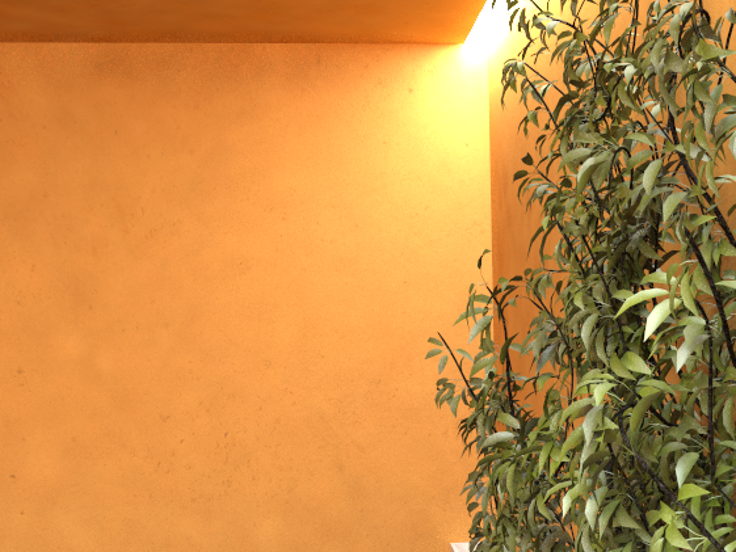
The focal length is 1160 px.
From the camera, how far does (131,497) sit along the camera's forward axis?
19.5 feet

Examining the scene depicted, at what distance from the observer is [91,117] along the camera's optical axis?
6.00m

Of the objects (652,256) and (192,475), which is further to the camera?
(192,475)

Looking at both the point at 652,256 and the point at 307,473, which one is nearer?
the point at 652,256

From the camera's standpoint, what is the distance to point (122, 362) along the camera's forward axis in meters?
5.97

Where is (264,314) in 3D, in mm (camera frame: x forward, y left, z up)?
(6001, 528, -196)

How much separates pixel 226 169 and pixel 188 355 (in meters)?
0.97

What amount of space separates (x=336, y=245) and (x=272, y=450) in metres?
1.10

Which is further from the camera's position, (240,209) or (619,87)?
(240,209)

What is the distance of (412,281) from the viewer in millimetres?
6034

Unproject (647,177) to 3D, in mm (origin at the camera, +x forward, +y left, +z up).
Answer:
(1990, -483, 170)

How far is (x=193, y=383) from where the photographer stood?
235 inches

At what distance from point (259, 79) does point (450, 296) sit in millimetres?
1490

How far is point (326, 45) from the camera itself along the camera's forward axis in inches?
238

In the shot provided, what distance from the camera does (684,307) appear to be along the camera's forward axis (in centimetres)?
200

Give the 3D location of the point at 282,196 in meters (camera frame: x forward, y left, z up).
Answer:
(6.02, 0.43, 0.41)

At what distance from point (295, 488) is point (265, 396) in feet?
1.63

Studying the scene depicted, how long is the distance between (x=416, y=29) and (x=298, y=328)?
1.62 meters

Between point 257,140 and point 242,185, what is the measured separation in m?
0.24

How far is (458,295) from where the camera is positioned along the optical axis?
19.8 ft

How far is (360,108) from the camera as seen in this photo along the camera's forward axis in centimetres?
605
